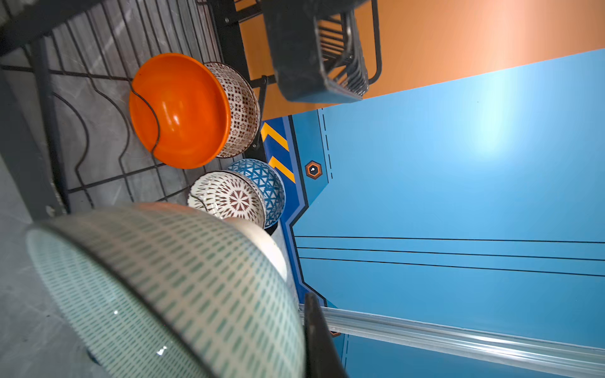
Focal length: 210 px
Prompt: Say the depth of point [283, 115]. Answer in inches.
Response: Point [283, 115] sits about 20.4 in away.

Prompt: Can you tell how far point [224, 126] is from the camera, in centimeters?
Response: Somewhere near 23.4 cm.

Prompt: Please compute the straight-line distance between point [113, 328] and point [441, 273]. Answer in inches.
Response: About 24.9 in apart.

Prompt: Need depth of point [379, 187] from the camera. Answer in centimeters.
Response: It's 50.1 cm away.

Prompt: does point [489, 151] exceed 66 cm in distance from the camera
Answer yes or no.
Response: No

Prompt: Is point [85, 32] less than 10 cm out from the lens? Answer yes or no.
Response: No

